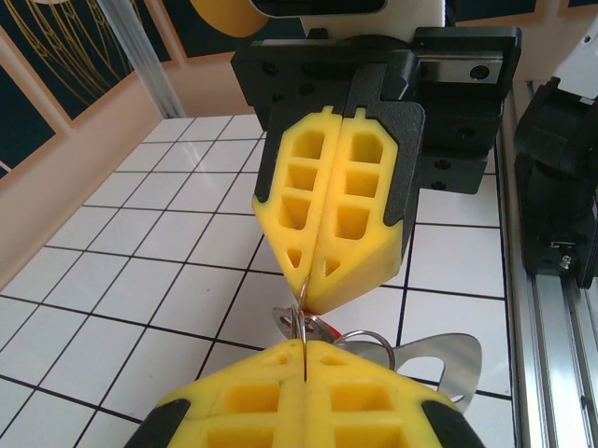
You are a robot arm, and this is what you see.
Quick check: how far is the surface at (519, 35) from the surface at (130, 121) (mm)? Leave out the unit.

854

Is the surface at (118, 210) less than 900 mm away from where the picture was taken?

yes

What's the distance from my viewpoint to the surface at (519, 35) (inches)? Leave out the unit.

4.8

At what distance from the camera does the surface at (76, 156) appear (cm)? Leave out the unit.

71.1

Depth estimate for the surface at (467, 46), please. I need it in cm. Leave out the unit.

12.6

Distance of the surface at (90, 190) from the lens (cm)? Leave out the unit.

72.1

